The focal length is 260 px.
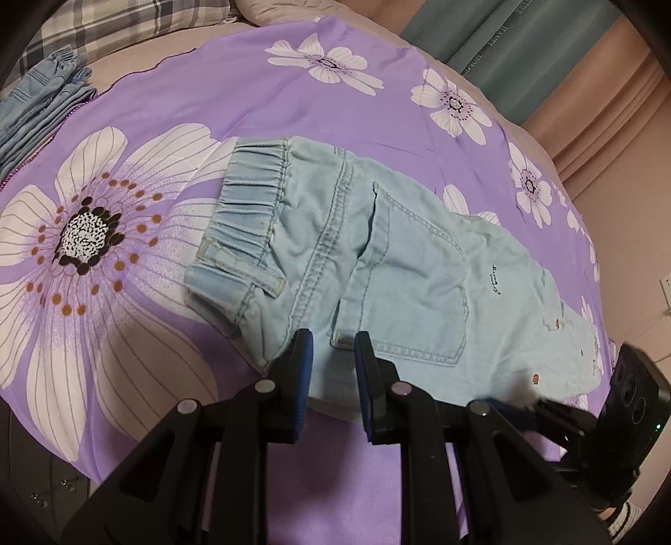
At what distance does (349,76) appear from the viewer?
0.387 metres

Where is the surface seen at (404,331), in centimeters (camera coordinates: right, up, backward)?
(4.2, -3.6, -15.2)

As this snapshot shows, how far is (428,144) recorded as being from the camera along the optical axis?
35.1cm

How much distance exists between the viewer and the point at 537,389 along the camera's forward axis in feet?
0.572

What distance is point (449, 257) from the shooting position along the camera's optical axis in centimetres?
19.0

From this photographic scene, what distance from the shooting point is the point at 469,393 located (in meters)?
0.156

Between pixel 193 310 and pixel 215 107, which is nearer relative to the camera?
pixel 193 310

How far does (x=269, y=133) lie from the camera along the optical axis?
0.198 metres

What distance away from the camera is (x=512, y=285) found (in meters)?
0.238

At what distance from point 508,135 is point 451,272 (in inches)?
24.93

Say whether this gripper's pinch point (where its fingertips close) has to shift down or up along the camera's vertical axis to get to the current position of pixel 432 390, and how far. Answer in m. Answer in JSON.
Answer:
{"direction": "down", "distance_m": 0.039}

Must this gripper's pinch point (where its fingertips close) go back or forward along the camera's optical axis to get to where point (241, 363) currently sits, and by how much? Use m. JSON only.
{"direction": "back", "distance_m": 0.021}

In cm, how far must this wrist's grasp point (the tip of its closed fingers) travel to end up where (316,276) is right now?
3.5

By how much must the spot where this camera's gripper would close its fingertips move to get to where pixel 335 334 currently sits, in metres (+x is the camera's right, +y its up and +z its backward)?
(-0.001, 0.003, -0.001)

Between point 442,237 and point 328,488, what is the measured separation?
0.624 ft

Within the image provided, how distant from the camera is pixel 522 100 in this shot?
2.895 ft

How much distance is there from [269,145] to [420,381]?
16.6 centimetres

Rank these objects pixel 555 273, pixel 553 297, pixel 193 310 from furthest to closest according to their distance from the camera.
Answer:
1. pixel 555 273
2. pixel 553 297
3. pixel 193 310

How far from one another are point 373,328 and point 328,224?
0.064 m

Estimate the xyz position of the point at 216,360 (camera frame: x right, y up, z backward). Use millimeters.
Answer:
(-56, -40, -105)

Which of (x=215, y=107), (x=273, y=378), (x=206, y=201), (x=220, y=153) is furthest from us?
(x=215, y=107)

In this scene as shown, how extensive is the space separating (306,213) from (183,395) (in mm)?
109

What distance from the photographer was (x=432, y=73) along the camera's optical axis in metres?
0.464

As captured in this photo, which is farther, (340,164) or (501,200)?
(501,200)

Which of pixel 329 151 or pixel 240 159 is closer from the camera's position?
pixel 240 159

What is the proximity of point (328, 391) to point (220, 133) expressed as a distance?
0.666ft

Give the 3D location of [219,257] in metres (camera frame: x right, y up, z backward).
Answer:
(-0.055, 0.008, -0.111)
